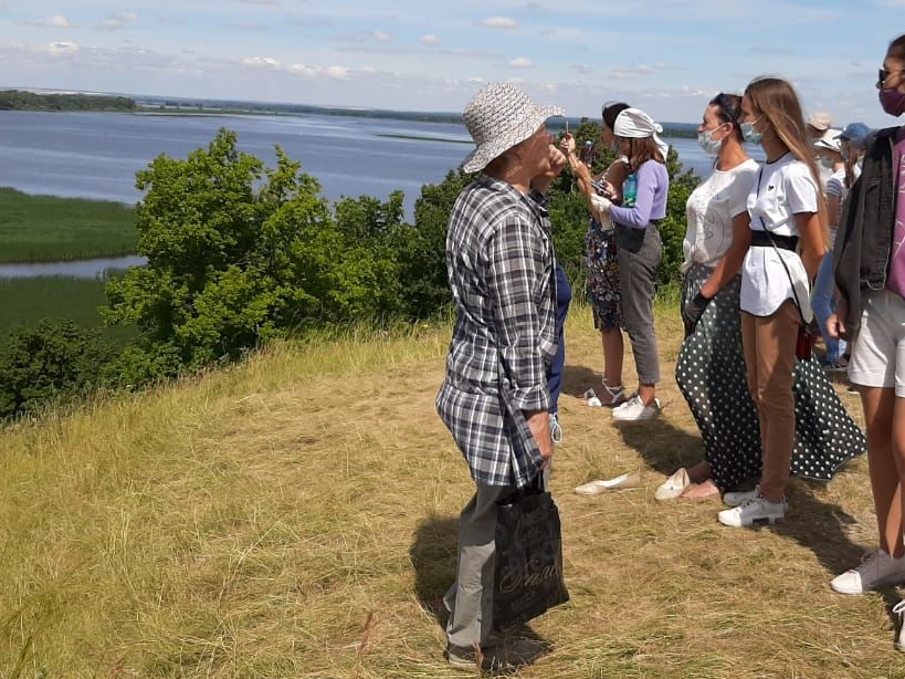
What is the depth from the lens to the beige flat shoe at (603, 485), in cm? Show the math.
Opposite edges: (574, 491), (640, 479)
True size parallel to the image plane ≈ 34.2 cm
Apparent size = √((640 - 574)² + (491 - 479)²) = 67 px
Focal length ≈ 1010 px
Depth = focal length × true size / apparent size = 1010 × 34.2 / 67 = 515.6 cm
